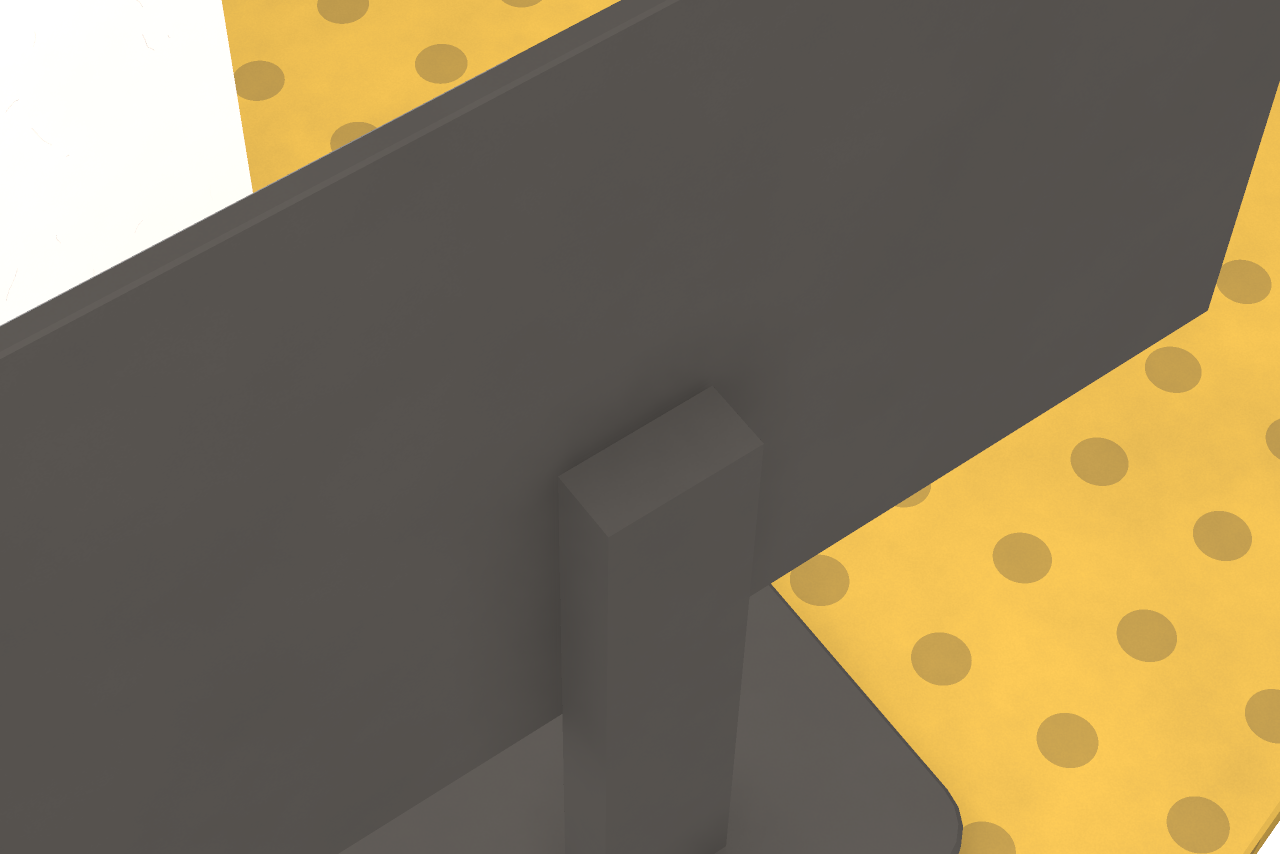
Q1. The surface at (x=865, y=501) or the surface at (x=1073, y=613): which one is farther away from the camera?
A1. surface at (x=1073, y=613)

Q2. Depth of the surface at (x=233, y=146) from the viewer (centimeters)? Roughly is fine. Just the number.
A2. 103

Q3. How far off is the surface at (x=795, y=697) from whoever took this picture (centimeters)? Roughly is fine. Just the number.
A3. 106

